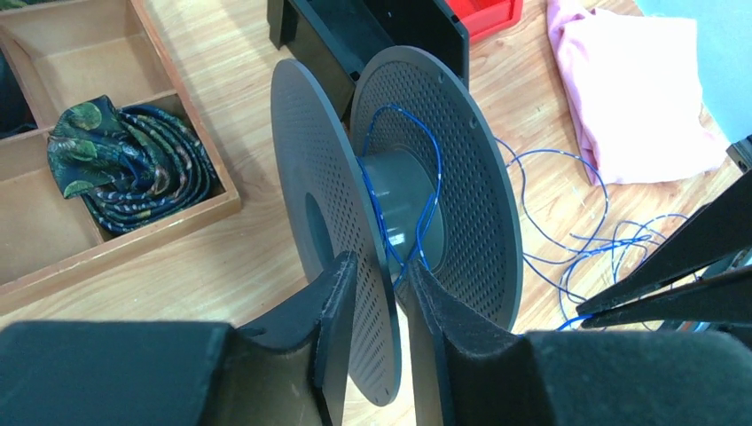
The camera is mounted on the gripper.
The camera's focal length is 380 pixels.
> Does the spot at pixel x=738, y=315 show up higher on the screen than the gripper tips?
no
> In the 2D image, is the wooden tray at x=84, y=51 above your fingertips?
yes
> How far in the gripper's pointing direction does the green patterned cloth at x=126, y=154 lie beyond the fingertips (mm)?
99 millimetres
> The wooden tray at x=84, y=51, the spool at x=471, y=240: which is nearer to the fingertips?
the spool
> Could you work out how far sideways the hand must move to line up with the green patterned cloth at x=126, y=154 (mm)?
left 163 millimetres
